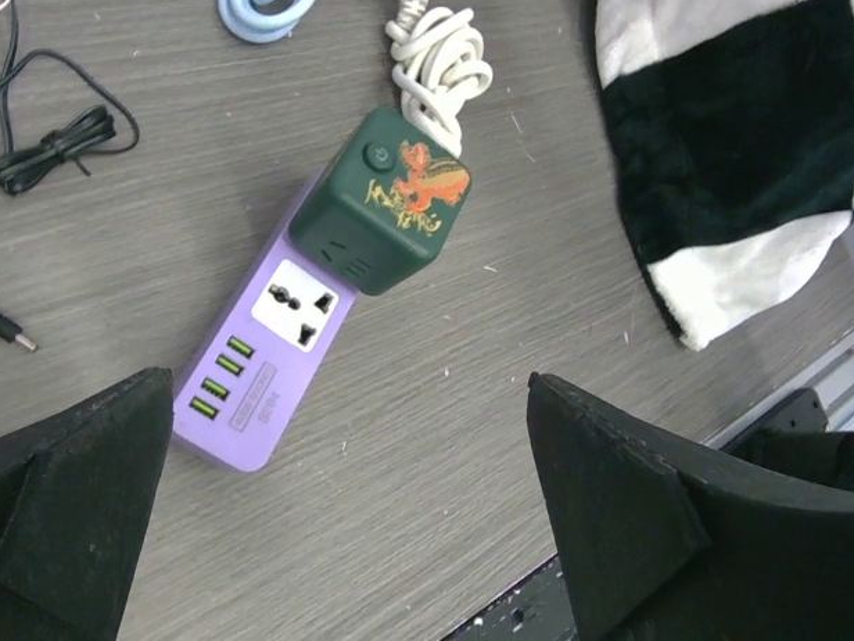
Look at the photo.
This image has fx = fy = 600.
Compared with the left side of the image, does the right side show more or less of the plug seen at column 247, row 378?

less

In the camera's view, should the gripper head right or left to get from the dark green socket cube seen at column 377, row 214 to the plug?

left

Plotting raw top-origin pixel (x, y) centers on a standard y-up chart, which point sits nearer the chart's top, the plug or the dark green socket cube seen at column 377, row 214?

the plug

Looking from the bottom of the picture upward, is the plug seen earlier than the dark green socket cube seen at column 377, row 214?

yes

